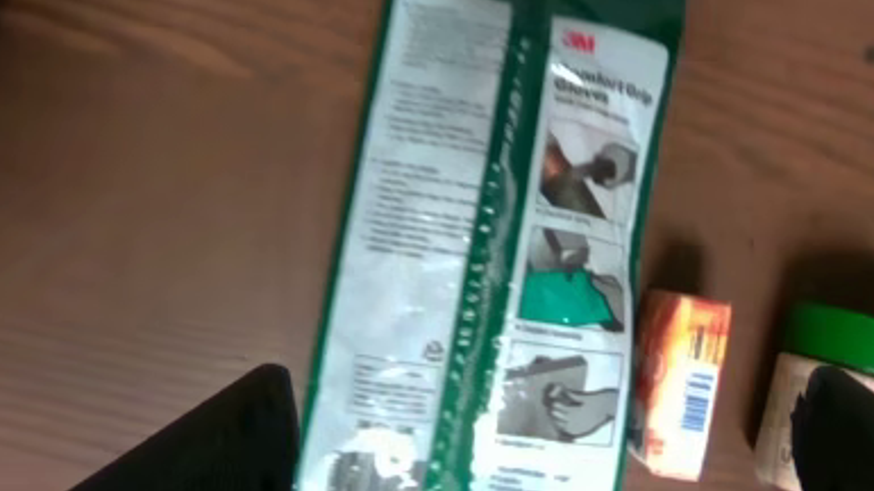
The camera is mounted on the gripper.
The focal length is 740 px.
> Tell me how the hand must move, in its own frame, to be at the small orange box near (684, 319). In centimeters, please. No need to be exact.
right by 6 centimeters, then down by 13 centimeters, then forward by 18 centimeters
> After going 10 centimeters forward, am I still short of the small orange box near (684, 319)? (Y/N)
Y
